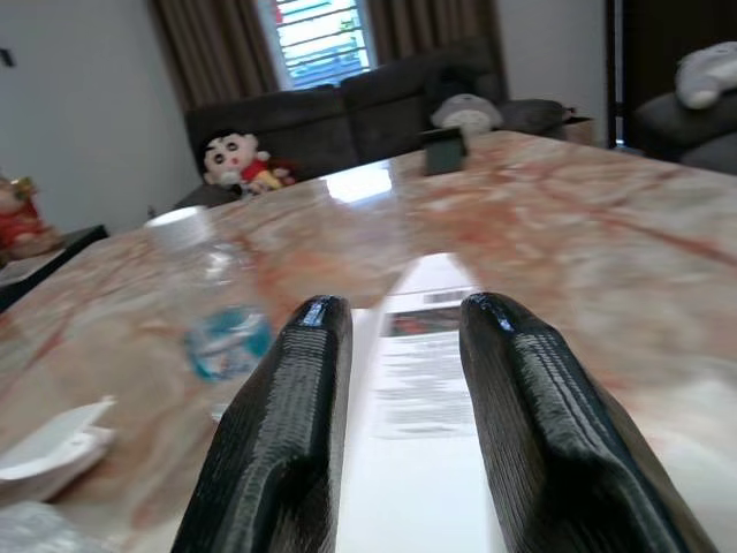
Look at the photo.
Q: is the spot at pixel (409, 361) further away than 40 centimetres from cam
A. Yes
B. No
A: B
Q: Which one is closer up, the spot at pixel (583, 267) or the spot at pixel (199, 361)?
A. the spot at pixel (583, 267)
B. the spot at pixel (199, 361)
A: B
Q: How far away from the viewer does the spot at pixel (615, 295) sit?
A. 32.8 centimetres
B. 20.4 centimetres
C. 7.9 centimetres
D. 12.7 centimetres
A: A
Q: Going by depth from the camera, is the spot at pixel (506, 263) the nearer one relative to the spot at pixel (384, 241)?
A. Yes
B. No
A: A
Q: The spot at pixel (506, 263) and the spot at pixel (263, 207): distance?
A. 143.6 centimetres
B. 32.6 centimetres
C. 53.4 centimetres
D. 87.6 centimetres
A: C
